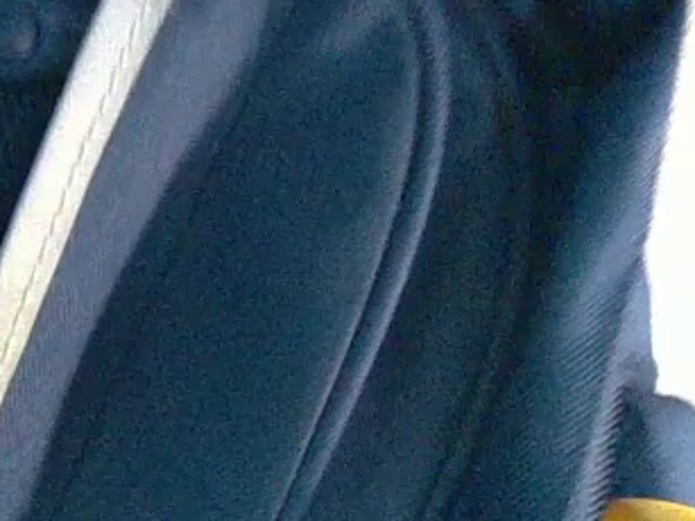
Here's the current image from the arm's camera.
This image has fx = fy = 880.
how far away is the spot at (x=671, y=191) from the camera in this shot 0.213 metres
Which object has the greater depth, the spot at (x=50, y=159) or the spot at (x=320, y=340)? The spot at (x=320, y=340)
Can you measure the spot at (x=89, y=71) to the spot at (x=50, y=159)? 0.014 metres
